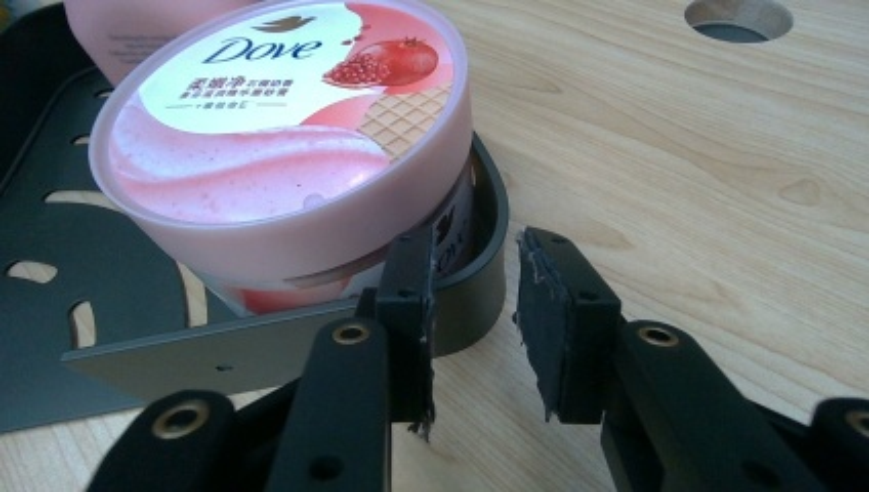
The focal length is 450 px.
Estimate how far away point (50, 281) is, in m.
0.178
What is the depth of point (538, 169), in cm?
18.5
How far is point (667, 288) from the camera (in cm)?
14.7
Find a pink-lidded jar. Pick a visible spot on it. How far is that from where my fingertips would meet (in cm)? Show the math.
Where the fingertips would meet: at (469, 271), depth ≈ 11.2 cm
Pink-lidded jar: at (281, 134), depth ≈ 10.2 cm
Ahead = object depth − fingertip depth = 10.2 − 11.2 = -1.0 cm
Right of the fingertips ≈ -4.4 cm
Down from the fingertips ≈ -3.2 cm
Straight-line distance = √(ahead² + right² + down²) = √((-1.0)² + (-4.4)² + (-3.2)²) = 5.5 cm
